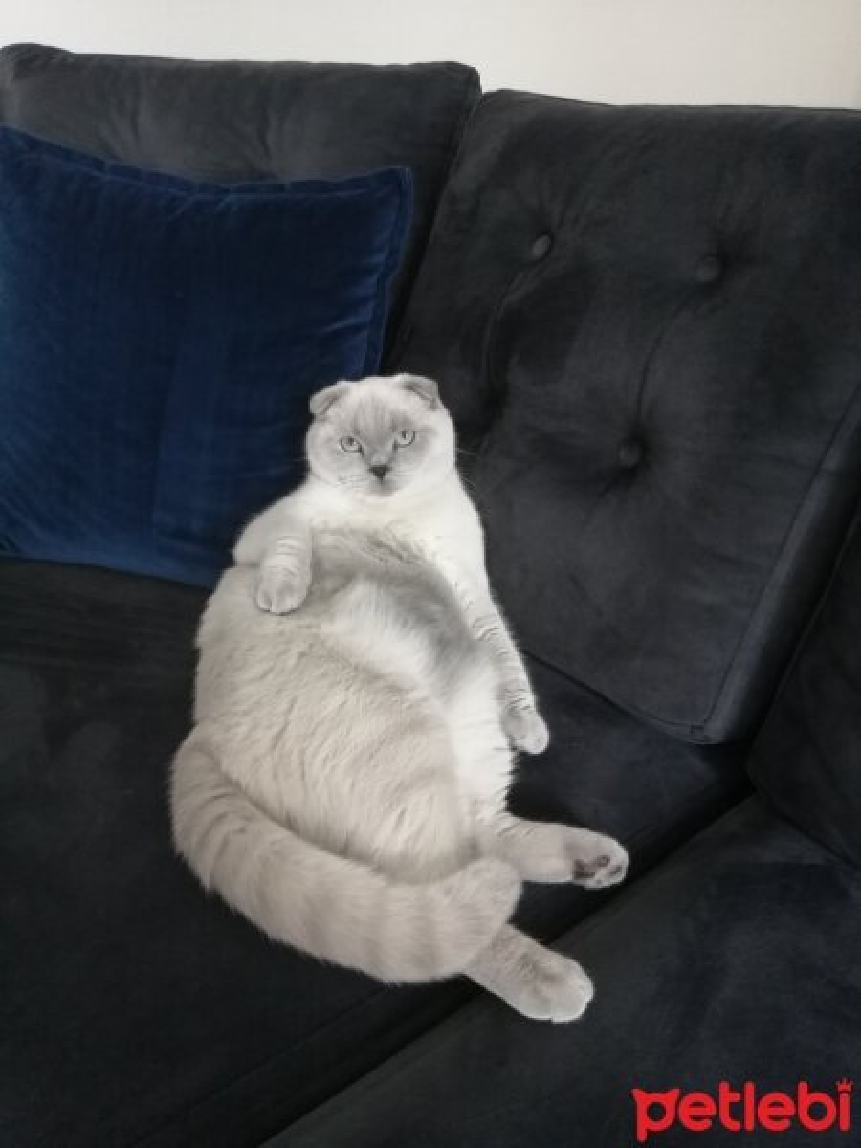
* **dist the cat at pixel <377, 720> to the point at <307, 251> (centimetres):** 40.1
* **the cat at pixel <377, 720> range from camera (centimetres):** 80.6
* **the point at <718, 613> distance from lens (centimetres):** 83.6
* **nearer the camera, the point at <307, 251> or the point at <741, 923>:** point at <741, 923>
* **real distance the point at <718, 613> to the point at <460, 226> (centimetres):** 41.9
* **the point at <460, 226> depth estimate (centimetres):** 103.6
